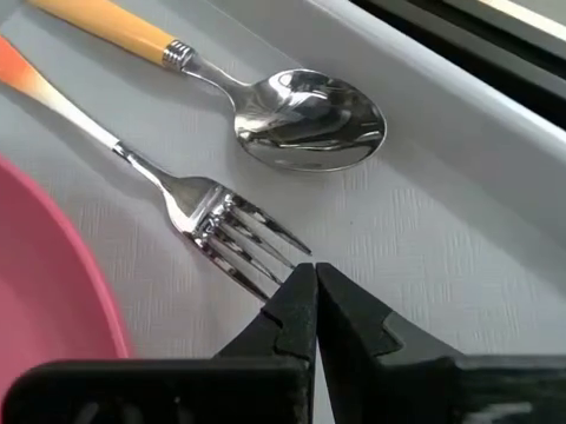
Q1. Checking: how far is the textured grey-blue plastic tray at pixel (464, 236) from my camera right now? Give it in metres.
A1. Approximately 0.129 metres.

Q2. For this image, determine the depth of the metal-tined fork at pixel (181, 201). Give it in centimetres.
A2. Approximately 14.7 centimetres.

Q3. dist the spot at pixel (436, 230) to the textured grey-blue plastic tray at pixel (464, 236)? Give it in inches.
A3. Approximately 0.3 inches.

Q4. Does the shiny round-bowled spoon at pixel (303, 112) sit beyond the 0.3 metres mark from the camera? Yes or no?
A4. No.

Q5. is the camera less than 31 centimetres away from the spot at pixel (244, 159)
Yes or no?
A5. Yes.

